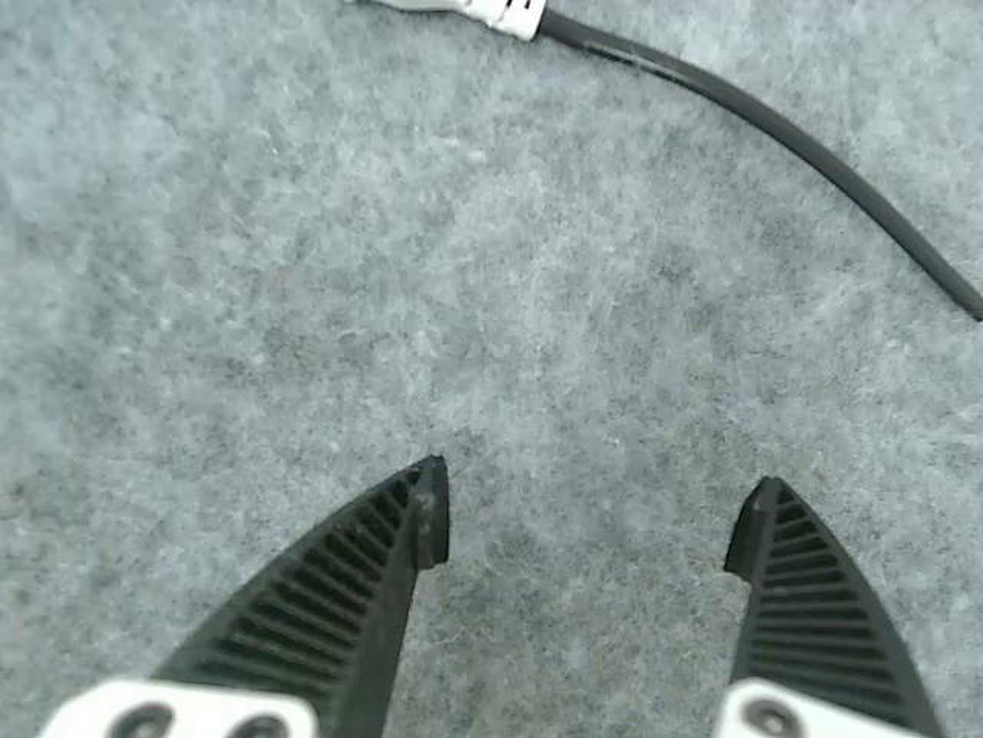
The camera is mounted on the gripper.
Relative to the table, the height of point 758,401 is 0.0 cm.
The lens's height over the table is 13.0 cm.
